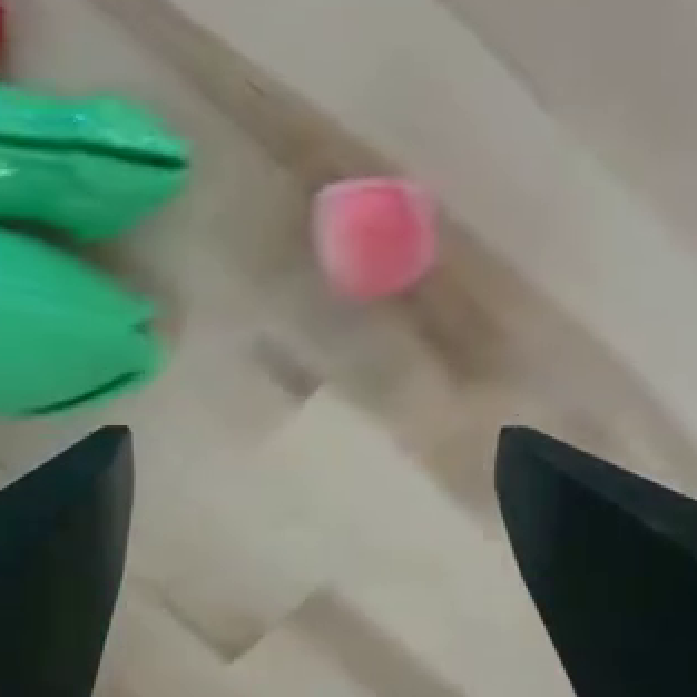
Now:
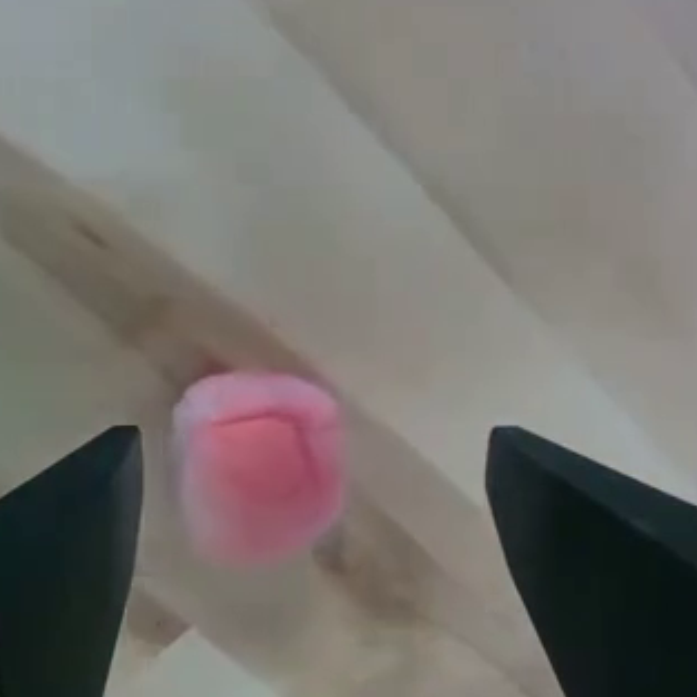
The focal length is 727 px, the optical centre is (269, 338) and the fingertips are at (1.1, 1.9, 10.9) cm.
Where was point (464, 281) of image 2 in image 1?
[523, 113]
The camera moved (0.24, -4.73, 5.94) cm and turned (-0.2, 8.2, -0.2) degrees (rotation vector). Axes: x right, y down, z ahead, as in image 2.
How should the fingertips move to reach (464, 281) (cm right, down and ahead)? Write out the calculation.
Same point in image 1: (523, 113)
Lens distortion: small
Without the rotation = (523, 113) rotated by (0.2, -8.2, 0.2) degrees = (412, 120)
Parallax in y = 120 - 281 = -161 px
Pixels from centre = 120 - 338 = -218 px
Depth = (focal length * move down - pixels from centre * move ahead) / parallax = (727 * (-4.73) - (-218) * 5.94) / (-161) = (-3438.71 - (-1294.92)) / (-161) = -2143.79 / (-161) = 13.3 cm
Right of the camera = (x - centre x) * depth / focal length = (464 - 269) * 13.3 / 727 = 3.6 cm
Down from the camera = (y - centre y) * depth / focal length = (281 - 338) * 13.3 / 727 = -1.0 cm
From the fingertips = (right, down, depth) - fingertips = (3.6, -1.0, 13.3) - (1.1, 1.9, 10.9) = (2.5, -2.9, 2.4) cm
Would closing now pinch that exact spot? no
